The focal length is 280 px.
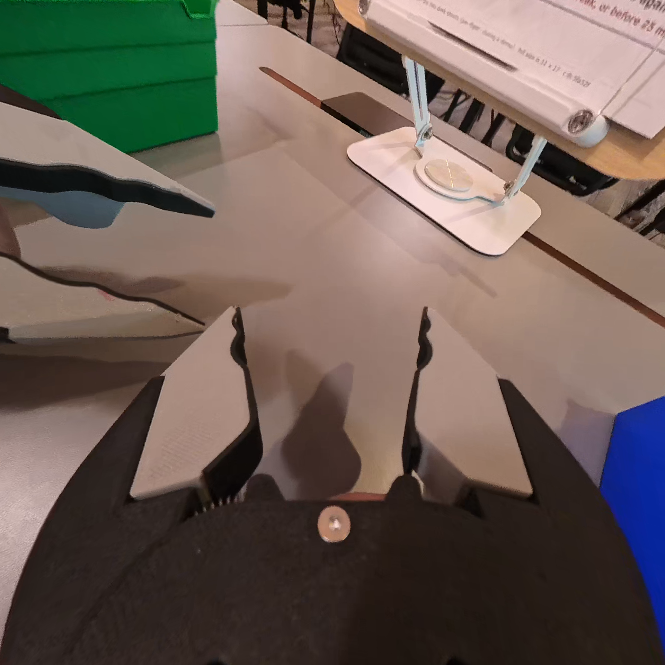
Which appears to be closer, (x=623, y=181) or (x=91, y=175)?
(x=91, y=175)

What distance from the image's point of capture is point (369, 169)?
0.330 m

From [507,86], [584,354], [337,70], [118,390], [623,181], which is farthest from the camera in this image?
[623,181]

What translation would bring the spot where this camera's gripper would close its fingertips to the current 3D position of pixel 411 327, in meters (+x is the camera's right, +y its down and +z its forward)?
(0.064, 0.010, 0.073)

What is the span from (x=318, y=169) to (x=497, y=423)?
12.90 inches

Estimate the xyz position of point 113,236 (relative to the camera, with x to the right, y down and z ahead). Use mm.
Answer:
(-169, -74, 215)

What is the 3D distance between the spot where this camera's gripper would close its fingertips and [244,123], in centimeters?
31.9

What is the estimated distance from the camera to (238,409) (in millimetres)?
77

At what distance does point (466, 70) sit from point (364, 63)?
2.000 m

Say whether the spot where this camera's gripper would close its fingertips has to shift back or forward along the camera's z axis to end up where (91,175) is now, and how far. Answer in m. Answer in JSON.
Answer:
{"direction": "back", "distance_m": 0.033}

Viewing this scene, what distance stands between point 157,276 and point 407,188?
11.01 inches

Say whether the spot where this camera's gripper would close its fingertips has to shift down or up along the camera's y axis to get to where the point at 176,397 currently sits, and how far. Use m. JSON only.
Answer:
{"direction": "down", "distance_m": 0.033}

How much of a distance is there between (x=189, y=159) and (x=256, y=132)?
0.098 meters

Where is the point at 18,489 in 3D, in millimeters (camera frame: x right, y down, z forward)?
(-147, 74, 130)

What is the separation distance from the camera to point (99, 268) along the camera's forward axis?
19.8cm

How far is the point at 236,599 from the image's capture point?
4.1 centimetres

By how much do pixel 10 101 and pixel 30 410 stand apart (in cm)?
14.1

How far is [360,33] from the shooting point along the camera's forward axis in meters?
1.551

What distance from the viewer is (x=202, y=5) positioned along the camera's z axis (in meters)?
0.243

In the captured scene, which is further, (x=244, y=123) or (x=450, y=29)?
(x=244, y=123)

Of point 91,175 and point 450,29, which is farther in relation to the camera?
point 450,29

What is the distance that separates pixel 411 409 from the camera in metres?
0.078

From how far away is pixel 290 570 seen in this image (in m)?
0.044

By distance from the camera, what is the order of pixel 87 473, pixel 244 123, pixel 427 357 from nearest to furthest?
pixel 87 473, pixel 427 357, pixel 244 123

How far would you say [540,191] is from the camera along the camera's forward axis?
396 millimetres

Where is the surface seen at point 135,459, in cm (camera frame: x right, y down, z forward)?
(-4.5, 2.9, 6.4)
